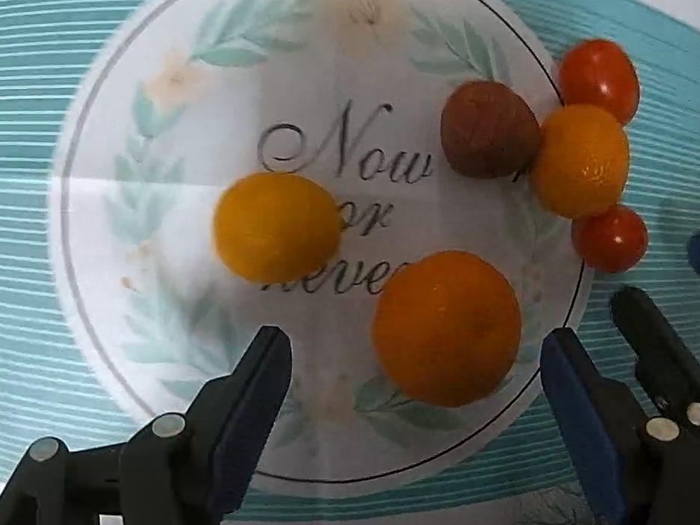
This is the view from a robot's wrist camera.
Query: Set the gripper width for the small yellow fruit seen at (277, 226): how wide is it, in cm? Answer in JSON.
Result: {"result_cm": 4}
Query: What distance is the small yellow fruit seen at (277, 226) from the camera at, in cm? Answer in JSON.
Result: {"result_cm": 12}
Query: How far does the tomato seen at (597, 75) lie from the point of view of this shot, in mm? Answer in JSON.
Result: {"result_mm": 152}
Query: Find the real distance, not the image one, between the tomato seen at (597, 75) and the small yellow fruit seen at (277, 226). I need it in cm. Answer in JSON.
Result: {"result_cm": 12}
